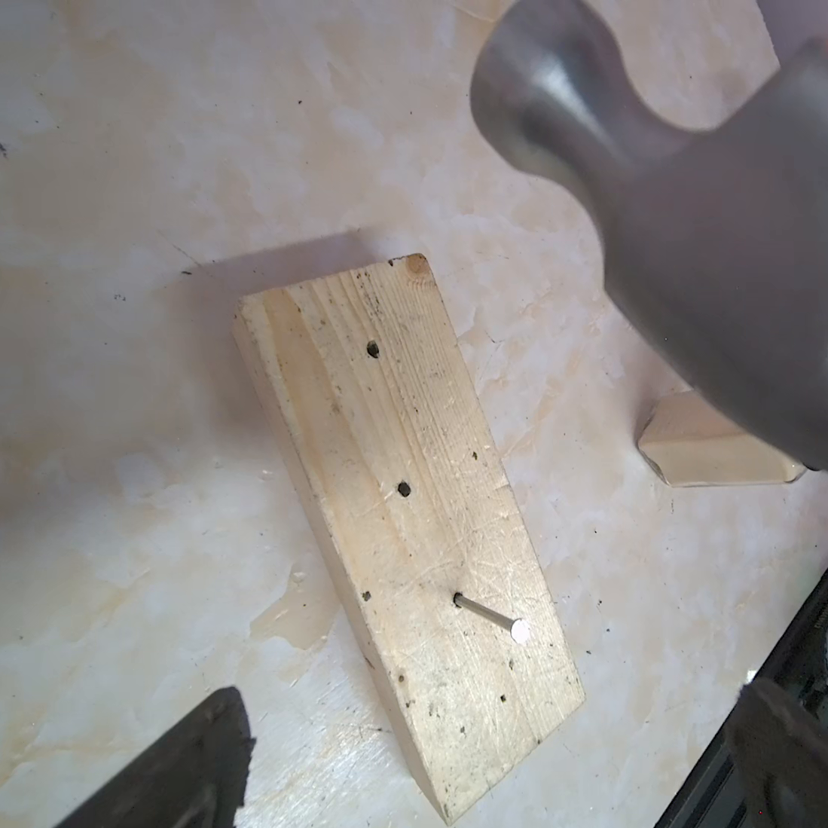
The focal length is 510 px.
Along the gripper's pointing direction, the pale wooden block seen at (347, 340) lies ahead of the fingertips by 4.9 inches.
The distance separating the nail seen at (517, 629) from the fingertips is 4.5 inches.
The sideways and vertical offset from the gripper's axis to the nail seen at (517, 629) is 0.5 inches to the right and 2.8 inches down.
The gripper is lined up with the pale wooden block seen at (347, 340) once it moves 2.1 inches to the left and 1.2 inches up.
